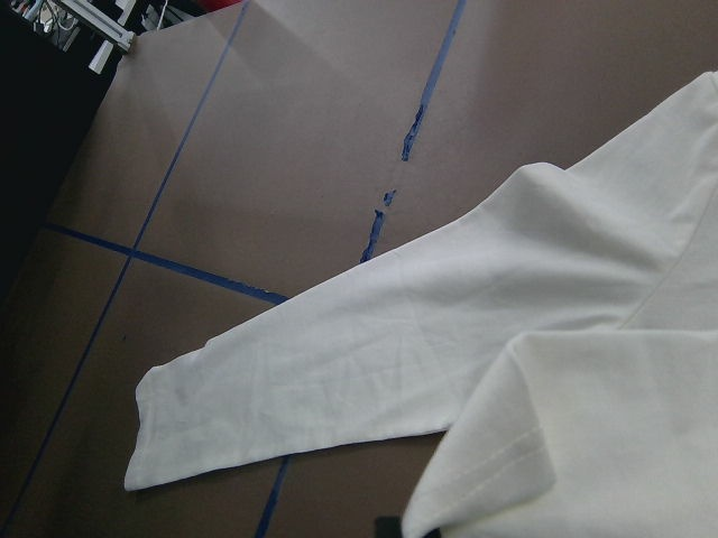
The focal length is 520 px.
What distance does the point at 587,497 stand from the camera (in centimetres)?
23.5

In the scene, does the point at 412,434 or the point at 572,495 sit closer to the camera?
the point at 572,495

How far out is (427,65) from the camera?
1.518ft

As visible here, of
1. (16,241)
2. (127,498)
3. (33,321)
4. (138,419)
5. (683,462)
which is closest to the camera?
(683,462)

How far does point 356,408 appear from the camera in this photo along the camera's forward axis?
1.232 feet

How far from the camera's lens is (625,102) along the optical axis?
334 mm

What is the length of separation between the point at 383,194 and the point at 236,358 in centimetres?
20.1

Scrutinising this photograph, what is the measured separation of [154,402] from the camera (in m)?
0.528

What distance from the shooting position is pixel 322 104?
1.779ft

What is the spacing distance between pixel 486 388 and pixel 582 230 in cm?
12.6

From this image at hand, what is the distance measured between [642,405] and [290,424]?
0.255 metres

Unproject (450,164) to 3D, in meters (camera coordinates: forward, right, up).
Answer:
(0.406, 0.070, 0.081)

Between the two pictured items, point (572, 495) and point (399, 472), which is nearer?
point (572, 495)

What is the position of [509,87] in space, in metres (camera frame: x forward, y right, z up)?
(0.397, 0.114, 0.137)

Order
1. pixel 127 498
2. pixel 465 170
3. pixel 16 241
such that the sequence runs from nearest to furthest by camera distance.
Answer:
pixel 465 170 → pixel 127 498 → pixel 16 241

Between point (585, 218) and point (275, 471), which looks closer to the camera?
point (585, 218)

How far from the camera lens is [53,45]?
37.13 inches

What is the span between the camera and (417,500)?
0.710ft

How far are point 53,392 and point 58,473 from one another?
124 millimetres

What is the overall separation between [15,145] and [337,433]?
34.05 inches

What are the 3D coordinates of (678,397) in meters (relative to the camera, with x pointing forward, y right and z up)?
(0.248, 0.152, -0.062)

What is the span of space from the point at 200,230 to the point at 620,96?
1.472 feet

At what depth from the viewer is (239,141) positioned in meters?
0.620
